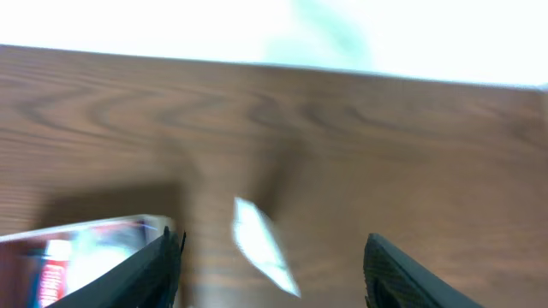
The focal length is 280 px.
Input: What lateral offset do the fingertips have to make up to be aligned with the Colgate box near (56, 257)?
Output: 0.275 meters to the left
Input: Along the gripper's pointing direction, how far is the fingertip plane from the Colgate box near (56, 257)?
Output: 0.189 meters
